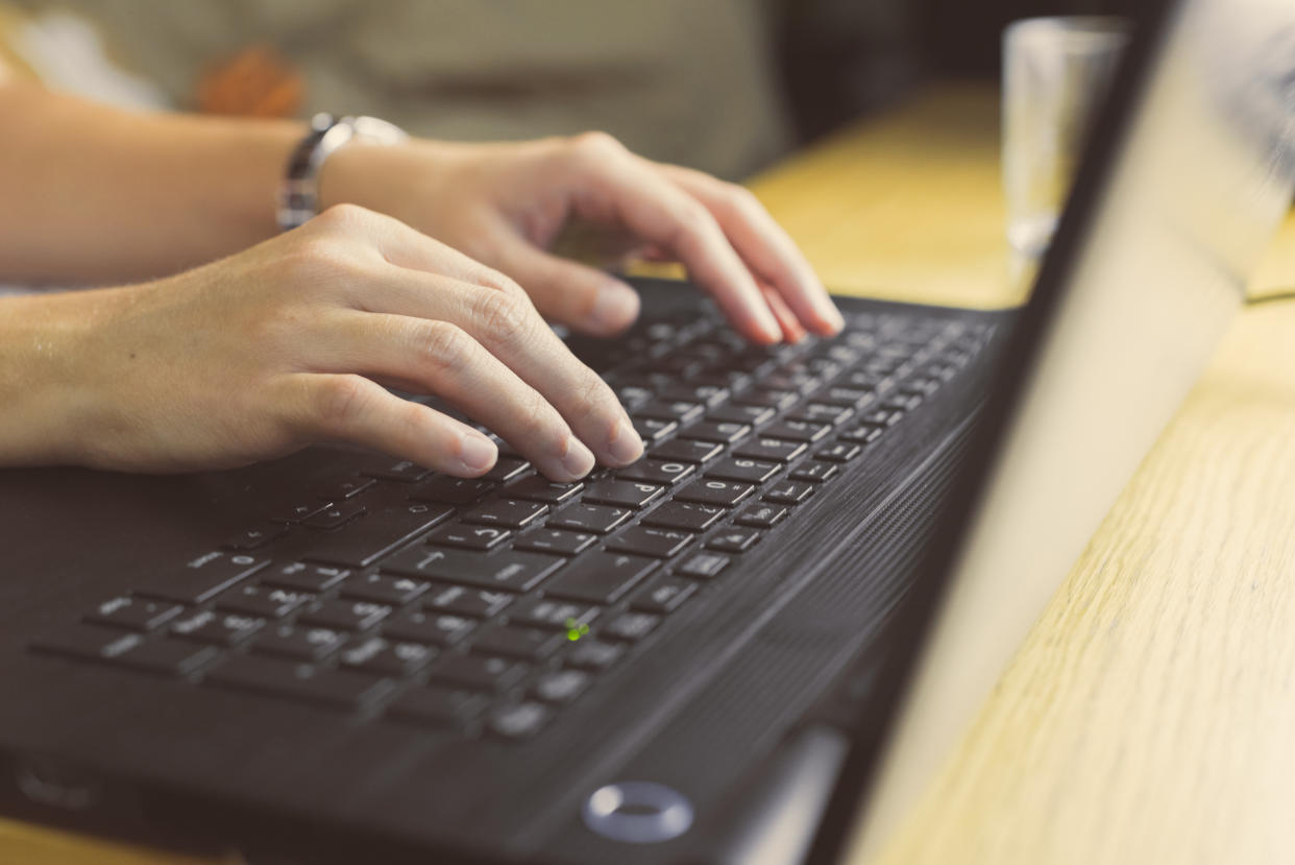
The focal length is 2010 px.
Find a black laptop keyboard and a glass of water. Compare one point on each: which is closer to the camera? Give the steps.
Black laptop keyboard: pixel (526, 539), depth ≈ 50.7 cm
Glass of water: pixel (1049, 117), depth ≈ 89.1 cm
Compare the depths: 50.7 < 89.1
Closer: black laptop keyboard
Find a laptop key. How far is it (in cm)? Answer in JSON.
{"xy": [299, 681], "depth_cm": 44.0}
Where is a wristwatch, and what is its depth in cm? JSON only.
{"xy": [317, 153], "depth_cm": 81.3}
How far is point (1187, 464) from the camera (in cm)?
60.4
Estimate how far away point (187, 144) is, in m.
0.850
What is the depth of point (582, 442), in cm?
56.0
